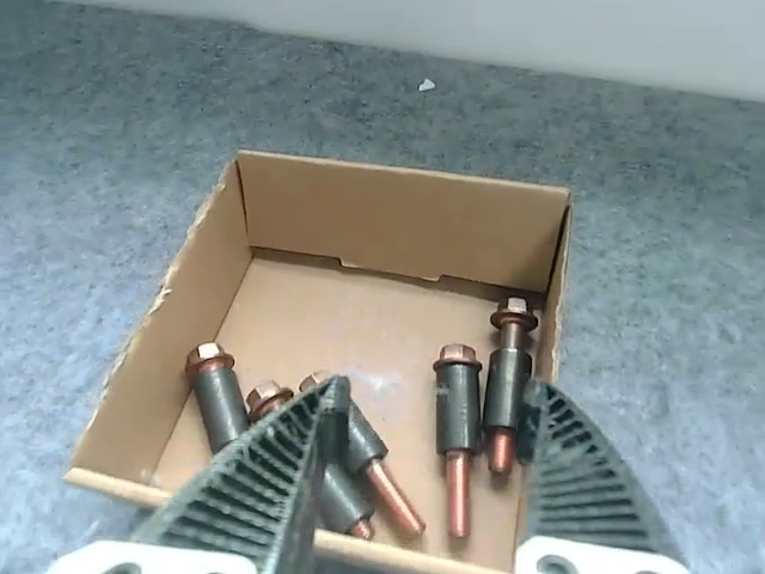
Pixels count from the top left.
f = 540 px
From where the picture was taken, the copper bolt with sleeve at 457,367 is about twenty-two centimetres away.
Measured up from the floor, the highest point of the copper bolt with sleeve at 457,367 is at two centimetres.
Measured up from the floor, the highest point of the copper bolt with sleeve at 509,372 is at two centimetres.
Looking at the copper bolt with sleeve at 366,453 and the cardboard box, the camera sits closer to the copper bolt with sleeve.
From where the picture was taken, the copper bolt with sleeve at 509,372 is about twenty-two centimetres away.
